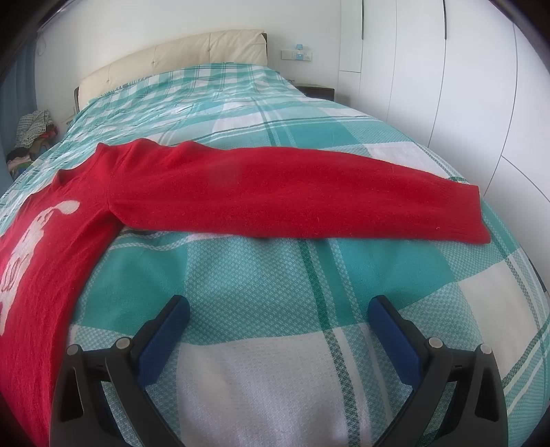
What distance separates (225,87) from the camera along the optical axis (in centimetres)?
90.8

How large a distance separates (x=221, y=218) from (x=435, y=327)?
15.0cm

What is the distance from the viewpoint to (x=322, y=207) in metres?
0.137

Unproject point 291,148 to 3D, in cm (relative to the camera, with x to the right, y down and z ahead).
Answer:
(1.4, -8.5, 19.2)

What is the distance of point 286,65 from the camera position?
1.324 meters

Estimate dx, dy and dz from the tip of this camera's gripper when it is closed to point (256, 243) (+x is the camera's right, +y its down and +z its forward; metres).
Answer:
(-0.014, -0.032, 0.004)

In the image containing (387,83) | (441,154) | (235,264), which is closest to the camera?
(235,264)

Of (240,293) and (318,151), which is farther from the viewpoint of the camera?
(318,151)

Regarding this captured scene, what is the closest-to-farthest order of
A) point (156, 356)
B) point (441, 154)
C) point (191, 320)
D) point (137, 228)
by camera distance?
point (156, 356), point (191, 320), point (137, 228), point (441, 154)

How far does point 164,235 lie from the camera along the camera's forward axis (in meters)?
0.144

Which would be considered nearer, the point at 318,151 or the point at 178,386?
the point at 178,386

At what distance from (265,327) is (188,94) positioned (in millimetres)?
1190

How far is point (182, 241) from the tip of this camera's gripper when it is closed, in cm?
7.6

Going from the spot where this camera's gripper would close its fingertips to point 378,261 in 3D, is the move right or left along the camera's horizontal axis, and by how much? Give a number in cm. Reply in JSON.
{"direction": "right", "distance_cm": 6.2}

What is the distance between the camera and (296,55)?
1.265m

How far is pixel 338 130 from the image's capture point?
0.231m

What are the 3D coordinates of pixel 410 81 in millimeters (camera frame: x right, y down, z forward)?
(705, -820, 724)

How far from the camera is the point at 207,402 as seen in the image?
2.61 inches

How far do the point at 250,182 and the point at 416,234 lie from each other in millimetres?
132

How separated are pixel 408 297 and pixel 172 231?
0.543 ft

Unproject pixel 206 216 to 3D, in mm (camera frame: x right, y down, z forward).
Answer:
(-50, -14, 141)

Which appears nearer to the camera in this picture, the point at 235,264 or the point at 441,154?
the point at 235,264

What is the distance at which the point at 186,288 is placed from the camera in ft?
0.369

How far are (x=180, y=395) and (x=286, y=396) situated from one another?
0.155 feet

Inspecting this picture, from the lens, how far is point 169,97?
2.823ft

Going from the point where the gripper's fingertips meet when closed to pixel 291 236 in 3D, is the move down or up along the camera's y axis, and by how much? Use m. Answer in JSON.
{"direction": "up", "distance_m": 0.037}

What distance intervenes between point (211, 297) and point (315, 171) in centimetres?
12.1
